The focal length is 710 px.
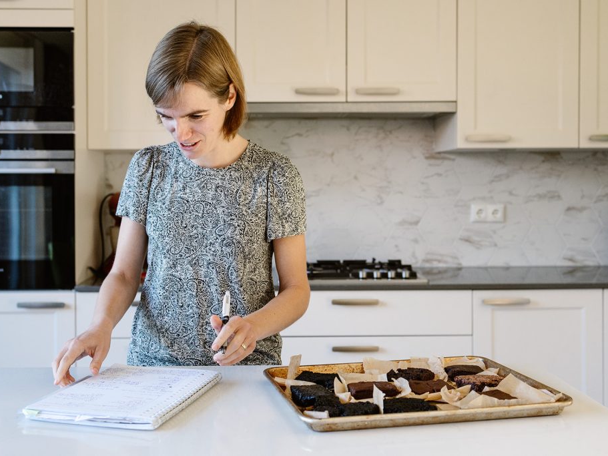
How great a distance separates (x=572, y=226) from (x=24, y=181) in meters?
2.34

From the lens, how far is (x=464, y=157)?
10.4ft

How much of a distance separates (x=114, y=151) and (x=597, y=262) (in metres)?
2.20

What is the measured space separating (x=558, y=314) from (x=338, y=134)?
1.19 metres

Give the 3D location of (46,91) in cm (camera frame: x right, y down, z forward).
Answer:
(-95, -50, 260)

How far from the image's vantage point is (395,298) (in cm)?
261

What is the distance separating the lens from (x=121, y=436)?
3.34 feet

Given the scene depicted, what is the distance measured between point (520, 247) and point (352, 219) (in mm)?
772

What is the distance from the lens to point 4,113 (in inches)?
102

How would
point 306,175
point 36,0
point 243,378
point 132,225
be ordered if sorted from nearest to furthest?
point 243,378, point 132,225, point 36,0, point 306,175

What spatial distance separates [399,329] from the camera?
2612mm

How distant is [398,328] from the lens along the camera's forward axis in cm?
261

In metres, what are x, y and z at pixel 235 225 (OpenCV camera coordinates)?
(-0.15, -0.01, 1.56)

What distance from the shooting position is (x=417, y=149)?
316cm

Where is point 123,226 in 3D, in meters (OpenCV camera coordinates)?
(-0.41, 0.00, 1.61)

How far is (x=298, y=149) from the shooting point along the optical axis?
3.14 meters

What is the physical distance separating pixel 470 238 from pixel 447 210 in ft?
0.54

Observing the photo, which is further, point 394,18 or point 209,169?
point 394,18

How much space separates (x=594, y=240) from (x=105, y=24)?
7.59ft

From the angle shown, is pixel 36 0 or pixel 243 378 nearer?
pixel 243 378

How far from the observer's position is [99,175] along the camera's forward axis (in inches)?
119

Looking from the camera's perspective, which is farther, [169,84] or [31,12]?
[31,12]

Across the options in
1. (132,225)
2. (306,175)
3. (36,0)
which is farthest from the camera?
(306,175)
